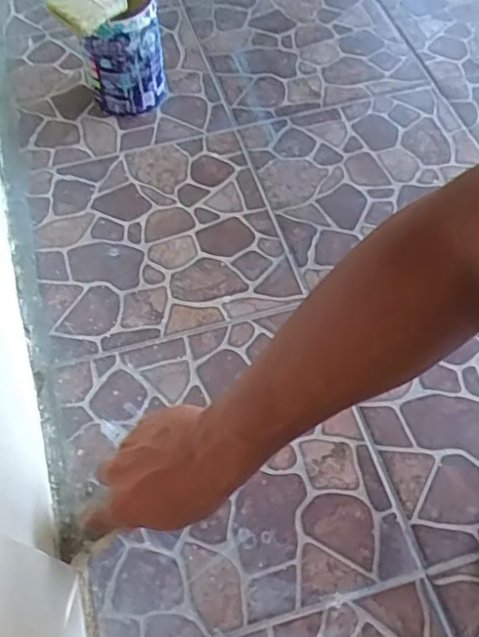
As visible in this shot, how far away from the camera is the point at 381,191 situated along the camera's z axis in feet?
2.434

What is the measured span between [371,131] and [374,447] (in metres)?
0.436

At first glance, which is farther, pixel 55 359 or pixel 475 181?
pixel 55 359

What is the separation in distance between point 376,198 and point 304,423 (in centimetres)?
43.1

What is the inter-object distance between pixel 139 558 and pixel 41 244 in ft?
1.259

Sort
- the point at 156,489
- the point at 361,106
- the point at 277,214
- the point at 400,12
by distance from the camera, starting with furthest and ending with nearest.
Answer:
the point at 400,12
the point at 361,106
the point at 277,214
the point at 156,489

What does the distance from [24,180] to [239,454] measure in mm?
523

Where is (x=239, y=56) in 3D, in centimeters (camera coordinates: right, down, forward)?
(-0.1, -39.0, 87.8)

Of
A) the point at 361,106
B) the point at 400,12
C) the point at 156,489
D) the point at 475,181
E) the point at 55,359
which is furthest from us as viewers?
the point at 400,12

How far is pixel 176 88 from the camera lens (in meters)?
0.847

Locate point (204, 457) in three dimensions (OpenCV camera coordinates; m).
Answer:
(-0.025, 0.099, 0.414)

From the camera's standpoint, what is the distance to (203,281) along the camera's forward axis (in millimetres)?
674

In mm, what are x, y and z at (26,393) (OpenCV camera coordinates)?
(-220, 77, 598)

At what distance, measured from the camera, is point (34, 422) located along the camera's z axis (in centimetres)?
58.3

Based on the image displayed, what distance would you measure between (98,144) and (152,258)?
0.211 m

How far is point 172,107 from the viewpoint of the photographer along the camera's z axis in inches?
32.34

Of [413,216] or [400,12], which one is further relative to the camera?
[400,12]

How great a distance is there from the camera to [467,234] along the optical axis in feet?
0.947

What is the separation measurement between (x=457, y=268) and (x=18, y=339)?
0.483m

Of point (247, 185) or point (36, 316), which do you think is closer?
point (36, 316)

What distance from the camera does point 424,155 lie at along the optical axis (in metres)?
0.775

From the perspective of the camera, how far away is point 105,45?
2.361 ft

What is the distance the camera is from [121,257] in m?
0.692
